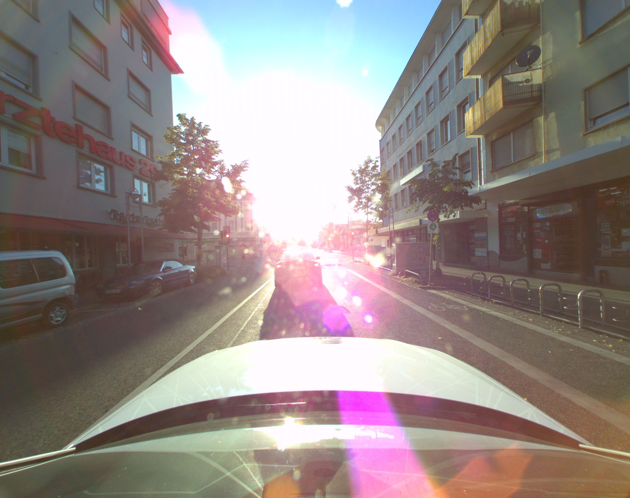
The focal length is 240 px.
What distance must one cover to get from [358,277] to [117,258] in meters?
13.1

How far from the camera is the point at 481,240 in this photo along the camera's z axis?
12865 millimetres

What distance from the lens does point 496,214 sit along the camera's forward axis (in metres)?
11.9

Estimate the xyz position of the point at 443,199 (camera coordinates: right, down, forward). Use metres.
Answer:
(4.74, -1.84, 9.02)

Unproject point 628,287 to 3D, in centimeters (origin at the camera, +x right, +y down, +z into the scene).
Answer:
(890, 114, 679)

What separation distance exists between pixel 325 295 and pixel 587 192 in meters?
9.48

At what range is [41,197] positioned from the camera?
30.2ft

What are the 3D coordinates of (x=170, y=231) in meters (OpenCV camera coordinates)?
(-11.03, -1.17, 17.44)

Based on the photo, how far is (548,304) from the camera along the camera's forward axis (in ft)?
18.7

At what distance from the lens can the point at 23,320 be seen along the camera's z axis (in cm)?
478

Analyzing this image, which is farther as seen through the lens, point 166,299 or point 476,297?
point 166,299

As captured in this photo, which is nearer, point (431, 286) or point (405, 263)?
point (431, 286)

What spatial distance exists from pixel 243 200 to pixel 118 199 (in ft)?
108

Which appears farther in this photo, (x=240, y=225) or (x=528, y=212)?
(x=240, y=225)

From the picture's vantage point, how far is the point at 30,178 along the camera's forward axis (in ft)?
29.1

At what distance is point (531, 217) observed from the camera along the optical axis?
12.0 meters

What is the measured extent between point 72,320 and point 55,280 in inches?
44.8

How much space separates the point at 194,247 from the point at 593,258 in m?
46.1

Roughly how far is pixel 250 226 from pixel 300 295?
40.8 m

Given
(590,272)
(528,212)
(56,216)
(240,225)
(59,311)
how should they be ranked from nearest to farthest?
(59,311) → (590,272) → (56,216) → (528,212) → (240,225)

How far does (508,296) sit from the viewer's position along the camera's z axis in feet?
21.9

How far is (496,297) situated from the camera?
6.60m

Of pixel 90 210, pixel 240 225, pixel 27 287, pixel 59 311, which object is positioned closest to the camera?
pixel 27 287
